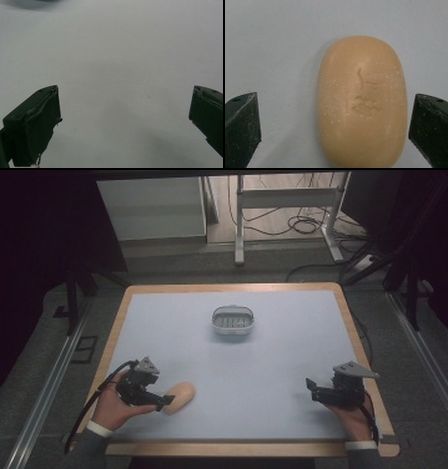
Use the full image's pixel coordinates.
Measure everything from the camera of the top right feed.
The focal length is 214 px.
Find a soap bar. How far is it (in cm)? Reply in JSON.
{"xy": [361, 105], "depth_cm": 12.8}
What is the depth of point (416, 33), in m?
0.173
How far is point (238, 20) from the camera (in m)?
0.167
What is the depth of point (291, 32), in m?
0.167
